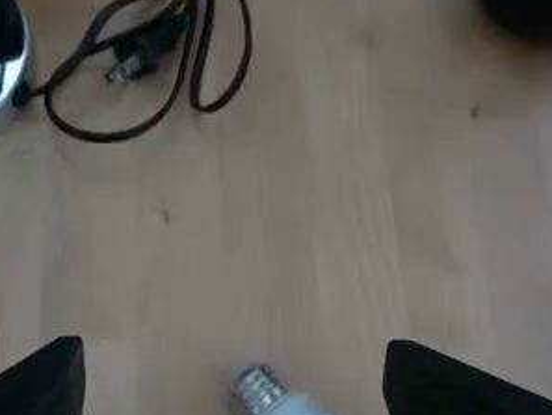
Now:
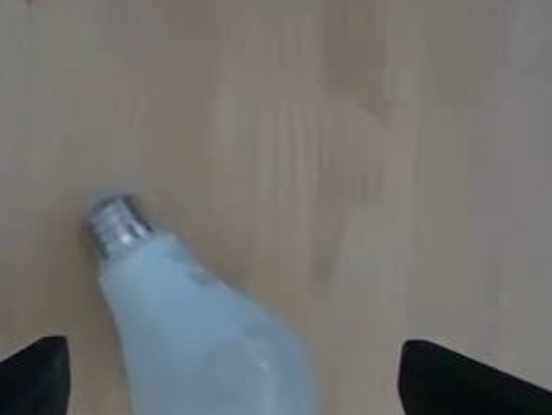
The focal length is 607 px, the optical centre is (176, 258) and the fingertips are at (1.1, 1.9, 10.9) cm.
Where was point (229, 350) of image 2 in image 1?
out of view
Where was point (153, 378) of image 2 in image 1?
out of view
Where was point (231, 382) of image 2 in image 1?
out of view
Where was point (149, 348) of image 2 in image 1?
out of view
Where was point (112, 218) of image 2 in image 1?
[254, 385]
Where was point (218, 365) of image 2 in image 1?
out of view
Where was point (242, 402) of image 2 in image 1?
out of view
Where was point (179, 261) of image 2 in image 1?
[313, 414]
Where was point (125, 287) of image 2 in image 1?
out of view
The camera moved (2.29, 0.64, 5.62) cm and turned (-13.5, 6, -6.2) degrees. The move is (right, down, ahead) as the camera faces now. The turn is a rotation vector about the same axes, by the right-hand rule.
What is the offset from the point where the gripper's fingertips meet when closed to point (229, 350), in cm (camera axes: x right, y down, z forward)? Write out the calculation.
Match in image 1: out of view, so can't triangulate
Depth by eye ~ 17.7 cm
Right of the camera = (x - centre x) * depth / focal length = (229 - 176) * 17.7 / 607 = 1.5 cm
Down from the camera = (y - centre y) * depth / focal length = (350 - 258) * 17.7 / 607 = 2.7 cm
From the fingertips = (right, down, depth) - fingertips = (1.5, 2.7, 17.7) - (1.1, 1.9, 10.9) = (0.4, 0.8, 6.8) cm
Would closing now pinch that exact spot? no
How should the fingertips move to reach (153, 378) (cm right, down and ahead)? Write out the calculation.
Match in image 1: out of view, so can't triangulate
Depth by eye ~ 18.4 cm
Right of the camera = (x - centre x) * depth / focal length = (153 - 176) * 18.4 / 607 = -0.7 cm
Down from the camera = (y - centre y) * depth / focal length = (378 - 258) * 18.4 / 607 = 3.6 cm
From the fingertips = (right, down, depth) - fingertips = (-0.7, 3.6, 18.4) - (1.1, 1.9, 10.9) = (-1.8, 1.7, 7.5) cm
Would closing now pinch that exact spot? no
